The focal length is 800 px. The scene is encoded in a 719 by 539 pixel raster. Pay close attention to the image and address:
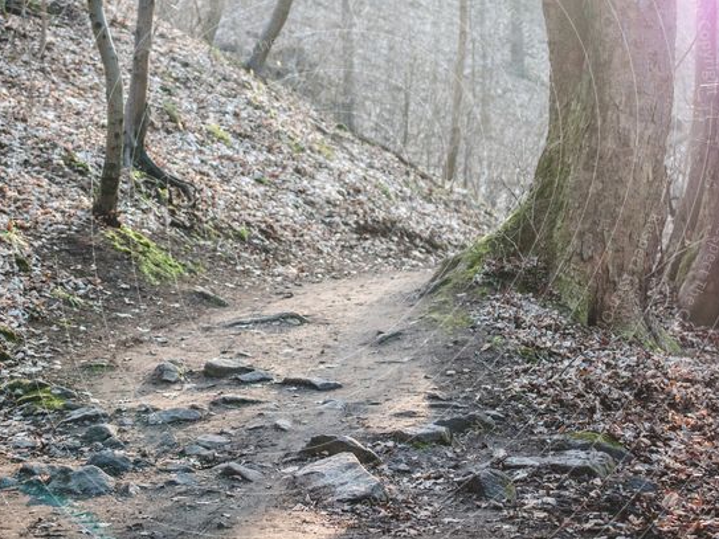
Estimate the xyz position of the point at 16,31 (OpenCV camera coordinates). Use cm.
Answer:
(-558, -388, 1258)

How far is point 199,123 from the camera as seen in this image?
13.5 meters

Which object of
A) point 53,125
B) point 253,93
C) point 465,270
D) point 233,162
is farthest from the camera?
point 253,93

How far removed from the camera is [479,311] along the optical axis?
24.3 ft

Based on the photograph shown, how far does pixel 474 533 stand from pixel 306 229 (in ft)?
28.4

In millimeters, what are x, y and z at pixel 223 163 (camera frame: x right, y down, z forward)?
(-2206, -1712, 12727)

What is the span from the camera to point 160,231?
392 inches

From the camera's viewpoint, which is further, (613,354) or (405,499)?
(613,354)

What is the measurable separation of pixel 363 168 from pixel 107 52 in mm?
7910

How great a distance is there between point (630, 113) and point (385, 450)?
410cm

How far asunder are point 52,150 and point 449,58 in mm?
17880

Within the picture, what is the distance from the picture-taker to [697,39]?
34.2ft

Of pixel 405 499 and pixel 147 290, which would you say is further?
pixel 147 290

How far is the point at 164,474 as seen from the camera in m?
4.78

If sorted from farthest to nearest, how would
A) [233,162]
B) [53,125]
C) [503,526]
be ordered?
[233,162] > [53,125] > [503,526]

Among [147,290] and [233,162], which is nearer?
[147,290]

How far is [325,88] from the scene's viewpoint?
67.4 ft

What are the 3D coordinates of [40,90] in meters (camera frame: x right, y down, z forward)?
(-4.72, -2.64, 11.49)

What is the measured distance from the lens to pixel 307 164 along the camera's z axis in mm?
14486

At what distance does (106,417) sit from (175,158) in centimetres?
695

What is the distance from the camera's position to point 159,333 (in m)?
7.87

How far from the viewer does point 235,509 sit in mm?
4379

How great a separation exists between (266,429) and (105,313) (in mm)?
3127
